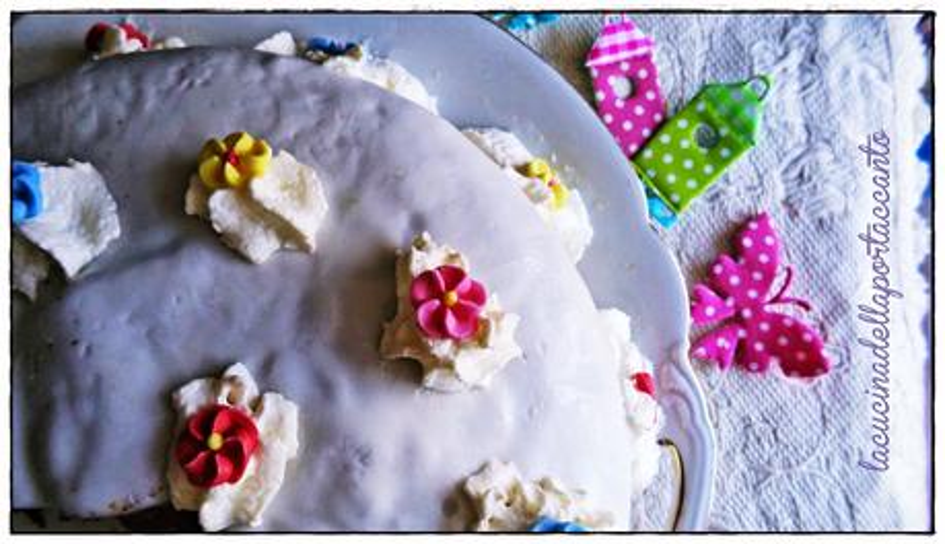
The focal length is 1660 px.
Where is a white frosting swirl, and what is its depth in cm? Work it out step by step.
Location: (635, 398)
Edges: (618, 310), (651, 481)
Apparent span = √((651 - 618)² + (481 - 310)²) = 174 px
Physical span ≈ 4.9 cm
Distance = focal length · physical span / apparent span = 1660 · 4.9 / 174 = 46.7 cm
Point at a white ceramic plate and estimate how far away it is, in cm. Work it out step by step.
Location: (513, 106)
Edges: (19, 19), (686, 303)
Apparent span = √((686 - 19)² + (303 - 19)²) = 725 px
Physical span ≈ 21.1 cm
Distance = focal length · physical span / apparent span = 1660 · 21.1 / 725 = 48.3 cm
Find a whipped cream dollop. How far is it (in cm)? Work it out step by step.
Location: (359, 69)
Edges: (256, 44), (435, 97)
Apparent span = √((435 - 256)² + (97 - 44)²) = 187 px
Physical span ≈ 5.3 cm
Distance = focal length · physical span / apparent span = 1660 · 5.3 / 187 = 47.0 cm
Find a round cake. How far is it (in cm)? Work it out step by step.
Location: (303, 314)
Edges: (13, 153), (649, 444)
Apparent span = √((649 - 13)² + (444 - 153)²) = 699 px
Physical span ≈ 17.2 cm
Distance = focal length · physical span / apparent span = 1660 · 17.2 / 699 = 40.8 cm
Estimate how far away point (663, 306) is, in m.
0.48
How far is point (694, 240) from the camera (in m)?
0.55
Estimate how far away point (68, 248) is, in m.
0.40
